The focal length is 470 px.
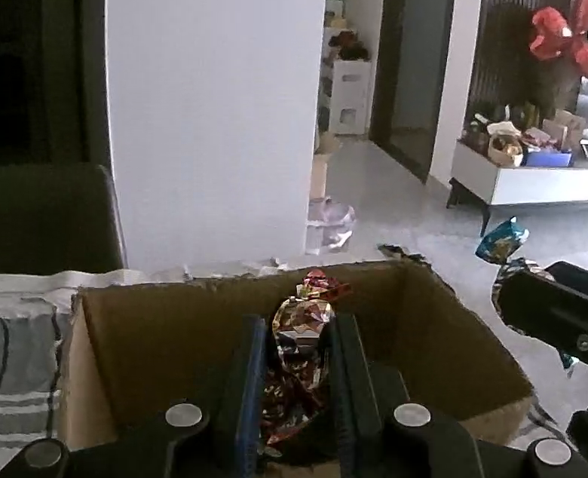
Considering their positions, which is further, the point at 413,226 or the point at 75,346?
the point at 413,226

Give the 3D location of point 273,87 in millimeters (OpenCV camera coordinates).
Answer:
(-58, -421, 1247)

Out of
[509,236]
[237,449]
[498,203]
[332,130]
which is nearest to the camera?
[237,449]

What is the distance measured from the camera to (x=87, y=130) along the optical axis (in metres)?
1.202

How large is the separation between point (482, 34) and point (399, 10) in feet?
3.660

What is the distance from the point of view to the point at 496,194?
2097mm

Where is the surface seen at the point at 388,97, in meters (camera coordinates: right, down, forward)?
(0.707, -1.048, 3.293)

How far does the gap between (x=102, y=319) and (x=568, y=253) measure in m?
2.420

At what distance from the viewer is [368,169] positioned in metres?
2.932

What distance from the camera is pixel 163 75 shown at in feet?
3.757

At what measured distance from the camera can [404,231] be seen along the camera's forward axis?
7.346 ft

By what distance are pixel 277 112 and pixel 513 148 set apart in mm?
1329

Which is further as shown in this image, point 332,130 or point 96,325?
point 332,130

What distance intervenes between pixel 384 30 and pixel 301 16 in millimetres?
2252

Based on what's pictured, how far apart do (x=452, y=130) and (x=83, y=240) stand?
2.302m

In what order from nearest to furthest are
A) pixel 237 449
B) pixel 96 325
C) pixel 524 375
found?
pixel 237 449 < pixel 524 375 < pixel 96 325

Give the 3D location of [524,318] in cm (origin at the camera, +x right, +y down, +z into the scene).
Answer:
(7.1, 2.6, 13.0)

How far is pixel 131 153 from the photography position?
4.030 ft

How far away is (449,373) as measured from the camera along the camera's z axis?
28.7cm

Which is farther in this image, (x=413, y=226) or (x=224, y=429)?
(x=413, y=226)

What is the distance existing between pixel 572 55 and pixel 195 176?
81.53 inches

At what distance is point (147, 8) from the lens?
3.427ft

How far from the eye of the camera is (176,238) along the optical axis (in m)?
1.399
